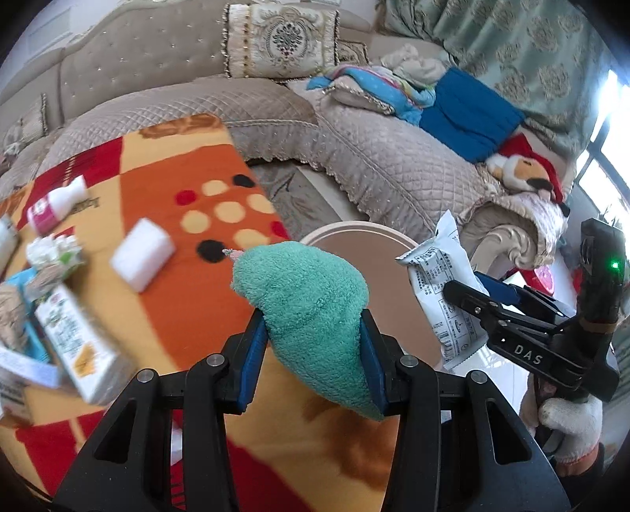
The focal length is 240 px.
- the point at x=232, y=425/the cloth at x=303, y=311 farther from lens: the point at x=232, y=425
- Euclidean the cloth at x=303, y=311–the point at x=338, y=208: 98 cm
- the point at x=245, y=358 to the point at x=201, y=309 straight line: 13 cm
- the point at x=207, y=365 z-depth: 7 cm
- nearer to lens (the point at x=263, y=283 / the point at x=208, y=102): the point at x=263, y=283
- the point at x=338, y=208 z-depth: 105 cm
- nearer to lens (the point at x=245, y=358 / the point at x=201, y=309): the point at x=245, y=358
